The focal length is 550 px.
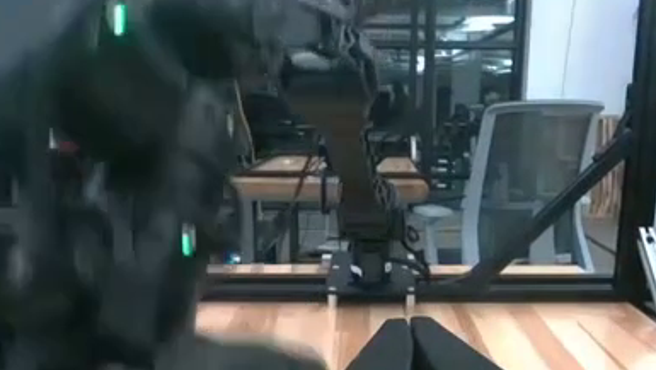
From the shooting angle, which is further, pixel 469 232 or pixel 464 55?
pixel 464 55

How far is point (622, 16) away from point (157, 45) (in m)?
3.979

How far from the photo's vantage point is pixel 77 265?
186 mm

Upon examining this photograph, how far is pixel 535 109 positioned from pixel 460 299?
118.1 centimetres

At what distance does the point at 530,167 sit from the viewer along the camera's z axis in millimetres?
1796

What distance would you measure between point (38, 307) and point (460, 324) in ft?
1.863

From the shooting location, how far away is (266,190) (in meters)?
2.025

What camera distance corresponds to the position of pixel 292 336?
0.636m

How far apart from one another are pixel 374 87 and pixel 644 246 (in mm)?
458

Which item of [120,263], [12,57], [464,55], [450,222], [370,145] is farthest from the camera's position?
[464,55]

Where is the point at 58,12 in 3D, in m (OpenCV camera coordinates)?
(-0.077, -0.049, 0.167)

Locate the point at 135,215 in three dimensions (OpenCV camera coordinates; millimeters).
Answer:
(-69, 11, 203)

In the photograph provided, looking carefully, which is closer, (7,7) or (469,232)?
(7,7)

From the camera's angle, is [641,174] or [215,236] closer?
[215,236]

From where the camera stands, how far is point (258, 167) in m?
2.261

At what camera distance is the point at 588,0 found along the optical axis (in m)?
3.534

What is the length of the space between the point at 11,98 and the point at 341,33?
333mm

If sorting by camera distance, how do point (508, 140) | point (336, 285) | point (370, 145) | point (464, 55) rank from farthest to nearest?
point (464, 55), point (508, 140), point (336, 285), point (370, 145)

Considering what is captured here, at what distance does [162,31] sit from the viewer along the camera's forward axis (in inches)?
8.27

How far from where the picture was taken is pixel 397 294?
2.418 ft

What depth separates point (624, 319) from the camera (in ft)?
2.233

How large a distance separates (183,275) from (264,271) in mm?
648

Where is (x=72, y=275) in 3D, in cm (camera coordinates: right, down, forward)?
(-8.4, 3.0, 18.5)
